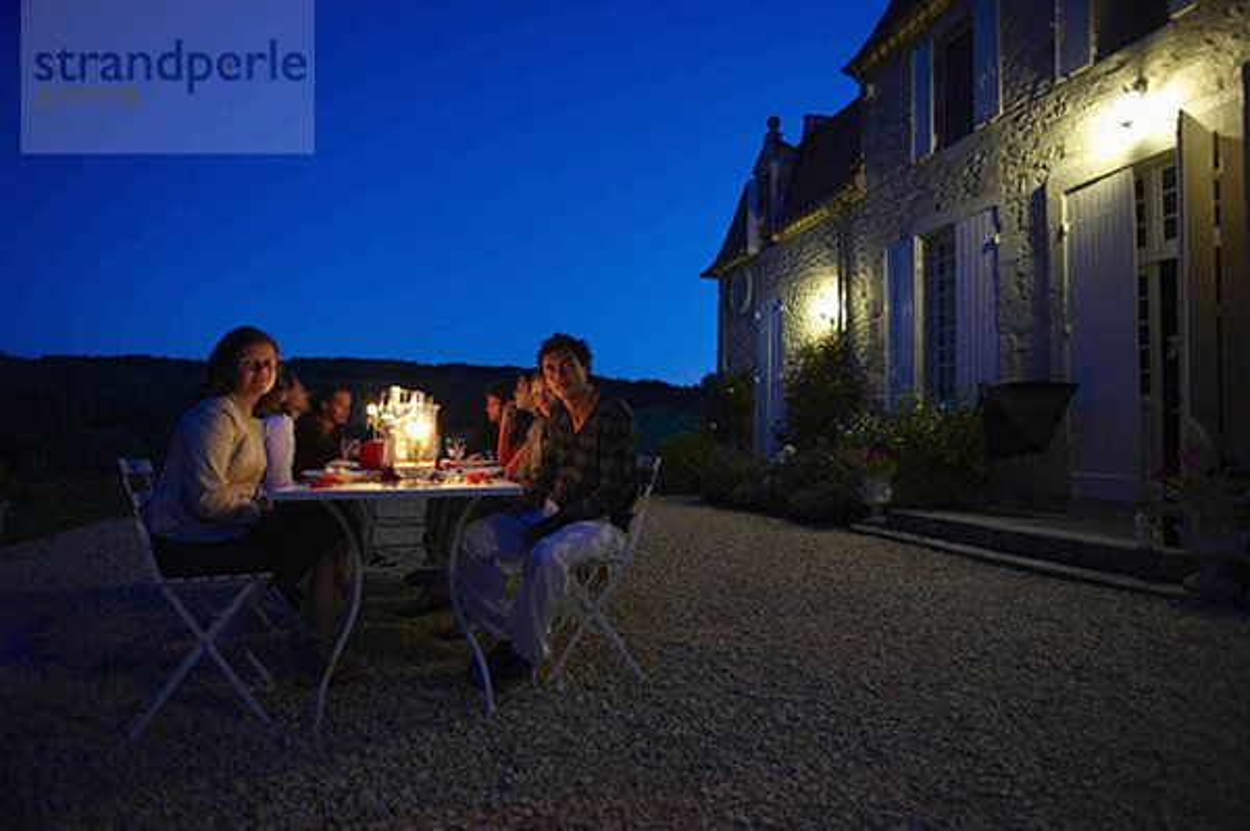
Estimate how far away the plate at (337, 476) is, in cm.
325.8
